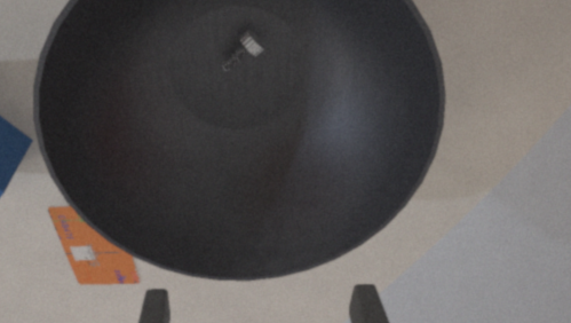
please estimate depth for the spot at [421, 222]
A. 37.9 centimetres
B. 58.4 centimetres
A
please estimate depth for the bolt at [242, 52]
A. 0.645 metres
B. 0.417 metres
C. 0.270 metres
C
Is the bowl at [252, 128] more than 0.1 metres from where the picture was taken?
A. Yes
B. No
A
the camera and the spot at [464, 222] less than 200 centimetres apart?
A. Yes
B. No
A
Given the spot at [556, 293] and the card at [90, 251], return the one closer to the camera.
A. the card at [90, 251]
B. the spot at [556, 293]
A
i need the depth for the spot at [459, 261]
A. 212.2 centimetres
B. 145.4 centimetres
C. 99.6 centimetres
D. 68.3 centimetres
B
